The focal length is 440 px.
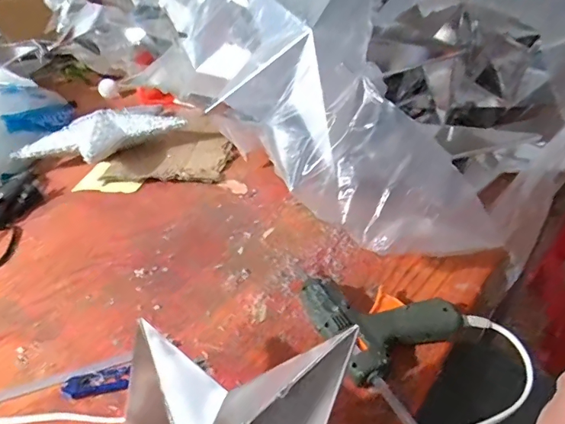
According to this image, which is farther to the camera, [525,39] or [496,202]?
[496,202]

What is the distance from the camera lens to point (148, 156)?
663 millimetres

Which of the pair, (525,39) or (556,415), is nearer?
(556,415)

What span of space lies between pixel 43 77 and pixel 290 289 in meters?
0.813

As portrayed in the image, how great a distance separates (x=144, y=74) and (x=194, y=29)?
0.551 feet

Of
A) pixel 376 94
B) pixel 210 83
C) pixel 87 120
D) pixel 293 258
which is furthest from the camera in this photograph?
pixel 87 120

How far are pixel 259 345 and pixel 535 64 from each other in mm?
470

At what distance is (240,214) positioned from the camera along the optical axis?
1.794ft

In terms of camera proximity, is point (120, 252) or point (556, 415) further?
point (120, 252)

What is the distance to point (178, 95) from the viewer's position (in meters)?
0.660

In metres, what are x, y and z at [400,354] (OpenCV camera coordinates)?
(0.101, 0.122, 0.376)

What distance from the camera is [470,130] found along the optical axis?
517mm

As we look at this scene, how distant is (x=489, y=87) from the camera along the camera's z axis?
0.525 meters

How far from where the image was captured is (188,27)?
1.767 feet

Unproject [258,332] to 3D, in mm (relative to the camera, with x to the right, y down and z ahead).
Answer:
(-22, 112, 407)

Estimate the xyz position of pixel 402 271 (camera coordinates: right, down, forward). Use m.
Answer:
(0.126, 0.062, 0.463)

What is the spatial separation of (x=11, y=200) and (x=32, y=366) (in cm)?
28.1

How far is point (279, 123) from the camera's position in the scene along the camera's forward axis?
0.444 m

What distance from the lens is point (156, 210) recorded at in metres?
0.565

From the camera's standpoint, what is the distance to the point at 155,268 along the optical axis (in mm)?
487

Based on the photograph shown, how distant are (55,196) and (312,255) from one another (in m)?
0.377

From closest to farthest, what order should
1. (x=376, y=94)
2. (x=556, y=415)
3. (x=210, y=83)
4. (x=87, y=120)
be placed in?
(x=556, y=415), (x=376, y=94), (x=210, y=83), (x=87, y=120)

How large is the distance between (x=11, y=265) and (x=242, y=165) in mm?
310
